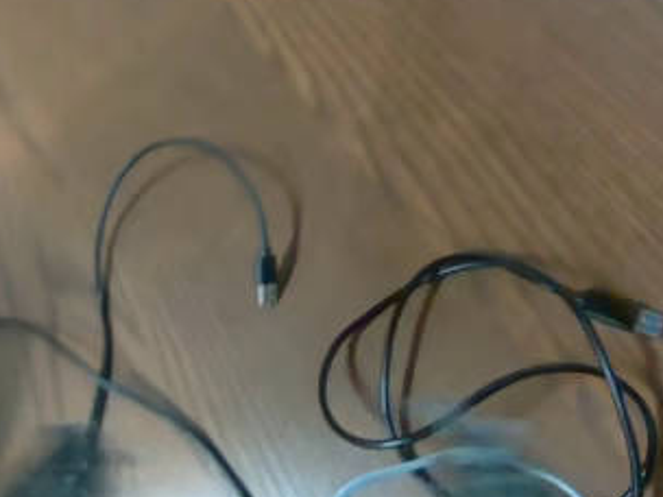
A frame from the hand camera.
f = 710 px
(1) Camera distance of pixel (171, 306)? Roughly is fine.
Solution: Its depth is about 46 cm.
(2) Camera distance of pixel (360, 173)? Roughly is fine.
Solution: Its depth is about 46 cm.
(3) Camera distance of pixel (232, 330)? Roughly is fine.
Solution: Its depth is about 44 cm.
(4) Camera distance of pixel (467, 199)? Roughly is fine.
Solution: Its depth is about 43 cm.
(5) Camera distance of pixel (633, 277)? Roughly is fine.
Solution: Its depth is about 39 cm.
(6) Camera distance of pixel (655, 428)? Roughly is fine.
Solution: Its depth is about 35 cm.
